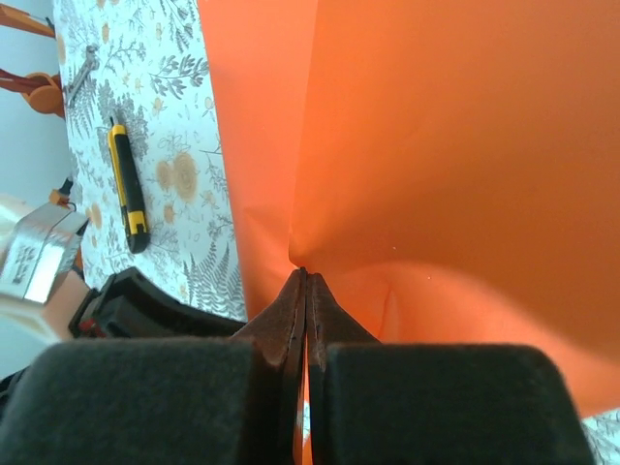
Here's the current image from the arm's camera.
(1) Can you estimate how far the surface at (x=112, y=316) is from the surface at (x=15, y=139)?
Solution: My estimate is 0.575m.
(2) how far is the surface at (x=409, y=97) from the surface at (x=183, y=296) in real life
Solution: I'd say 0.316m.
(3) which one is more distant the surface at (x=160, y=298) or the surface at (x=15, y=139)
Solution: That's the surface at (x=15, y=139).
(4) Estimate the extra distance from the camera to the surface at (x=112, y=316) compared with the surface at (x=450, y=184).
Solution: 0.036m behind.
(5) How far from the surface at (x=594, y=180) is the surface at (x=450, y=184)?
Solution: About 0.049m, straight-line.
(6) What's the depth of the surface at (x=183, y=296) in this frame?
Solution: Roughly 0.394m.
